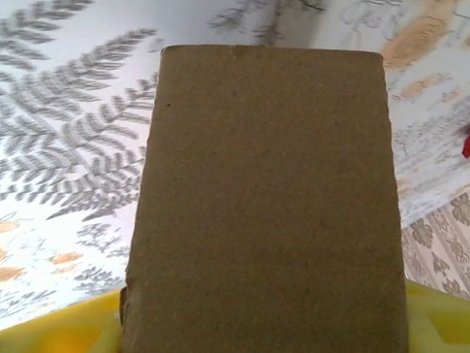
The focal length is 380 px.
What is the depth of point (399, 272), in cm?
7.0
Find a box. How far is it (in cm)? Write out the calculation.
Pixel: (262, 217)
Edges: (136, 217), (399, 217)
Span in the image = 399 - 136 = 263 px
Real span ≈ 5.0 cm
Depth = focal length * real span / span in the image = 380 * 5.0 / 263 = 7.2 cm
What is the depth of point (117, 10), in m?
0.088
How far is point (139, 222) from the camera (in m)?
0.071
